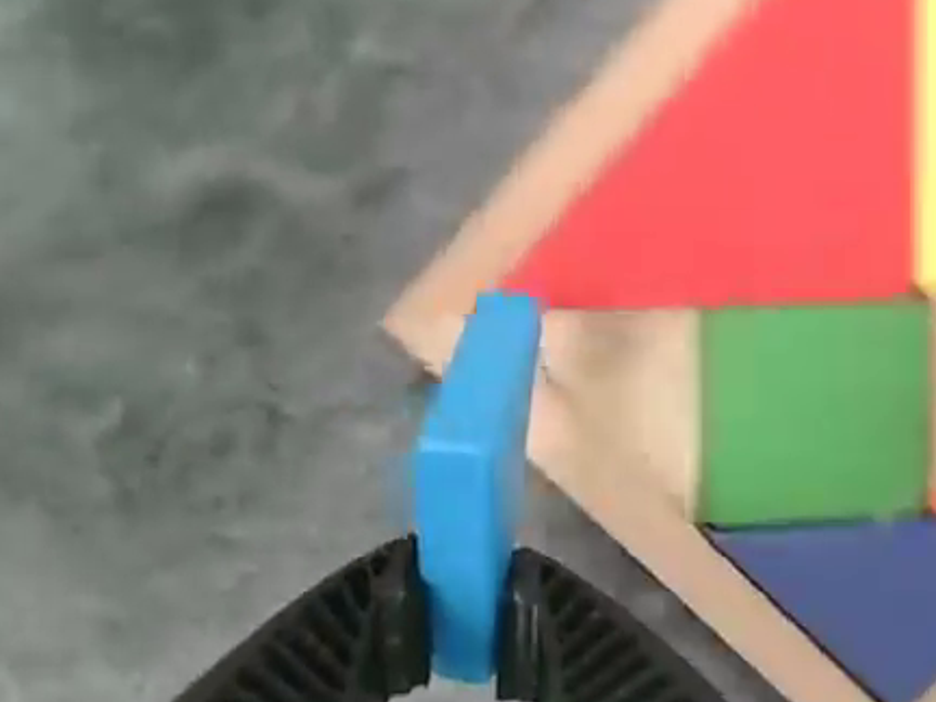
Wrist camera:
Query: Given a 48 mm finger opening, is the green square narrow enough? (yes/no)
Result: yes
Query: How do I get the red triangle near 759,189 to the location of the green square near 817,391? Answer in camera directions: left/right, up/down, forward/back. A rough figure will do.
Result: 11 mm to the right / 32 mm down / 5 mm forward
